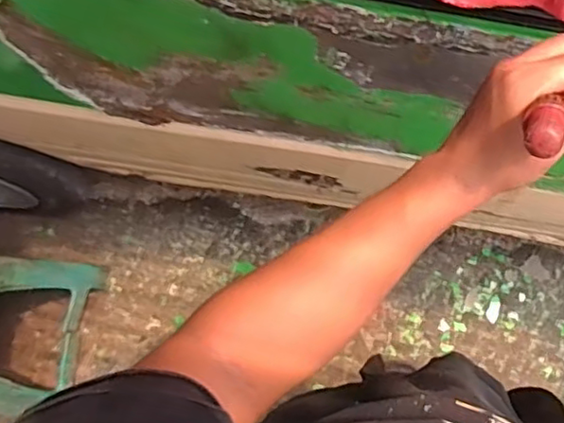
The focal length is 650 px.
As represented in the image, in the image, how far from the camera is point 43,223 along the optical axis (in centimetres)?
149.5

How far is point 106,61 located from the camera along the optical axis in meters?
0.709

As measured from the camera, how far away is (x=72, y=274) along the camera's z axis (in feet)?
4.283

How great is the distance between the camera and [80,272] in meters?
1.330

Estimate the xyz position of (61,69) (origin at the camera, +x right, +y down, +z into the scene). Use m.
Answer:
(-0.235, -0.154, 0.746)

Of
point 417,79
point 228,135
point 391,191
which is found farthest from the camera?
point 228,135

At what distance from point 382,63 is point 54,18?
1.024ft

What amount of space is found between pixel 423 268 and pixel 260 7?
95.1 centimetres

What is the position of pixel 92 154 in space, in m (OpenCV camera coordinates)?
(-0.315, -0.096, 1.157)

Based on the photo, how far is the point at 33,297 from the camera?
58.20 inches

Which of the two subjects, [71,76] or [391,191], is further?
[71,76]

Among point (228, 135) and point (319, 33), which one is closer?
point (319, 33)

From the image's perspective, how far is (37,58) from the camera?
2.380 ft

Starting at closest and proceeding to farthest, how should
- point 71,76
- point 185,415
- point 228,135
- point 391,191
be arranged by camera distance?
point 185,415, point 391,191, point 71,76, point 228,135

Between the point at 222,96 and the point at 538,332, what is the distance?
0.952m

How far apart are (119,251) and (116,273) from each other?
0.050 m

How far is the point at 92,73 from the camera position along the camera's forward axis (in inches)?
29.37

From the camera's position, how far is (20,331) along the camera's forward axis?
1437 mm

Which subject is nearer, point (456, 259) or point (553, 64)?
point (553, 64)

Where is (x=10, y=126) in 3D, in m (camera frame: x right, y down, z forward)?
(-0.407, -0.130, 1.059)

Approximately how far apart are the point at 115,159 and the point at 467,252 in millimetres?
748

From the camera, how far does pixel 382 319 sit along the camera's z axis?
1389 mm

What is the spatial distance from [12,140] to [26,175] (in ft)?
0.458
